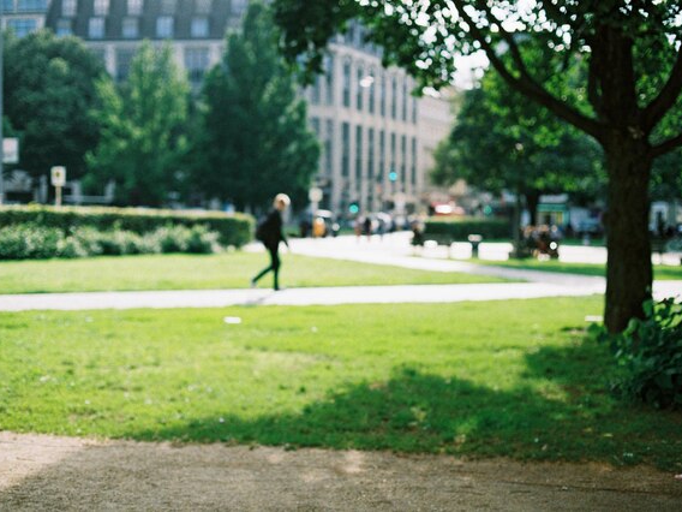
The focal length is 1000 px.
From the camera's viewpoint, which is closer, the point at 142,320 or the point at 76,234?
the point at 142,320

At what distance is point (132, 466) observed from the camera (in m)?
5.96

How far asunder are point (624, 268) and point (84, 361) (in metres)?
6.02

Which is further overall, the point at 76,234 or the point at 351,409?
the point at 76,234

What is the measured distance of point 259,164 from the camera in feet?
212

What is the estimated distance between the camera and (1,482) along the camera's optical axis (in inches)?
215

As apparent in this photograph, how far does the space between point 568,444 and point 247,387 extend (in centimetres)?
294

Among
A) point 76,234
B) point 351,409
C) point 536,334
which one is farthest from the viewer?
point 76,234

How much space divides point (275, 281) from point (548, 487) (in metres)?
12.9

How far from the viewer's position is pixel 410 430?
7091mm

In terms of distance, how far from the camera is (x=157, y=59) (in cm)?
6149

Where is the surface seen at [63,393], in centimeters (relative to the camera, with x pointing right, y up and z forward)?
(-223, -110, 801)

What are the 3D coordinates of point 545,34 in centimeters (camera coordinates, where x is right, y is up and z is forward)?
(202, 219, 983)

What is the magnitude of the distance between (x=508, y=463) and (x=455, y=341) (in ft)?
16.9

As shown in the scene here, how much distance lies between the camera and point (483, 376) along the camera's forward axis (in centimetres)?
919

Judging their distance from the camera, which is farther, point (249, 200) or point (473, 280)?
point (249, 200)

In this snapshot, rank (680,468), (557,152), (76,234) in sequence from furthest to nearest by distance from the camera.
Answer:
1. (557,152)
2. (76,234)
3. (680,468)

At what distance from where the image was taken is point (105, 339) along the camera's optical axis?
35.6 feet

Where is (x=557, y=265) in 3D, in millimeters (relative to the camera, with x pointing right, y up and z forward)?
(6636, -276, 30453)

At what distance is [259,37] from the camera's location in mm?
62056

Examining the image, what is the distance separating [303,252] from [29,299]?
2164 cm

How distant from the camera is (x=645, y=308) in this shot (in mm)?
7973

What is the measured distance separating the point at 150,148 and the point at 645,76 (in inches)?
1928
